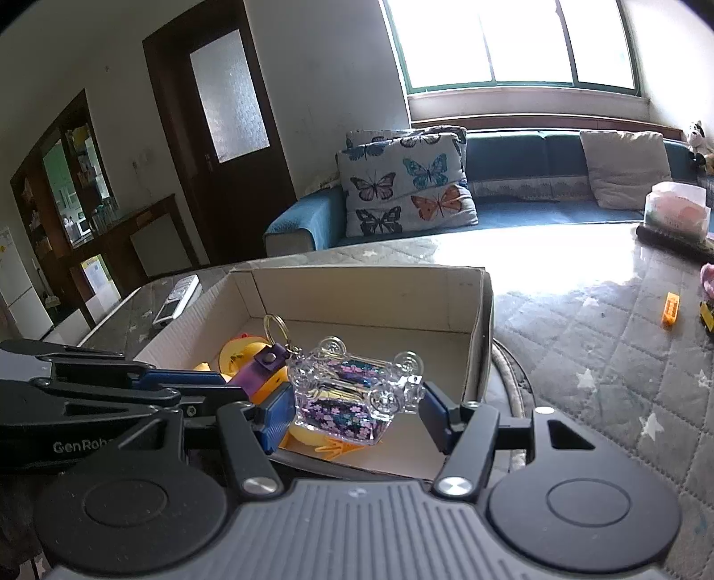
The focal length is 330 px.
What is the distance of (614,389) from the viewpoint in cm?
19.9

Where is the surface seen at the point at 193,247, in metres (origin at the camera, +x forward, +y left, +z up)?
(2.386, 1.294, 0.485)

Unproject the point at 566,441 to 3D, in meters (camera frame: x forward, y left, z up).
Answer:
(0.069, -0.055, -0.035)

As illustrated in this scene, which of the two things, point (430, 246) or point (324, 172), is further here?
point (324, 172)

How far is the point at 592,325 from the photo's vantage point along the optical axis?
0.265 meters

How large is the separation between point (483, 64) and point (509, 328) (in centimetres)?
261.9

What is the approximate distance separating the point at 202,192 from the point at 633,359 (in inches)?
103.44

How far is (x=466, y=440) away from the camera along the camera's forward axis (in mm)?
75

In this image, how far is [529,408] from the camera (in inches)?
8.51

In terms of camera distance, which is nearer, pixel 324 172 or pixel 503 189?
pixel 503 189

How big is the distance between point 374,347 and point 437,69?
8.527 ft

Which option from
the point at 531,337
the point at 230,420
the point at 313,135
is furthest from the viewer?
the point at 313,135

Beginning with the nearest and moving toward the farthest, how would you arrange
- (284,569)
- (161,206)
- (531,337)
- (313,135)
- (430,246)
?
1. (284,569)
2. (531,337)
3. (430,246)
4. (313,135)
5. (161,206)

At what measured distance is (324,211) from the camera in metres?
1.406

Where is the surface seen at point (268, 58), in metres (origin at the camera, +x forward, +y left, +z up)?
(1.545, 0.532, 1.524)

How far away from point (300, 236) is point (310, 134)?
94.1cm

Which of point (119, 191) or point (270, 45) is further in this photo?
point (119, 191)

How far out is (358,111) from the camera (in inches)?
66.05

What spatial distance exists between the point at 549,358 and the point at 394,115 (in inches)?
71.63

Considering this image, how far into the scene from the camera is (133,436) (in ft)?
0.223

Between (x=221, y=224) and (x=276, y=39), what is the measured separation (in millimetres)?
1483

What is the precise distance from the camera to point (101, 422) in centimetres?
8.2

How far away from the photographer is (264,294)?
1.216ft
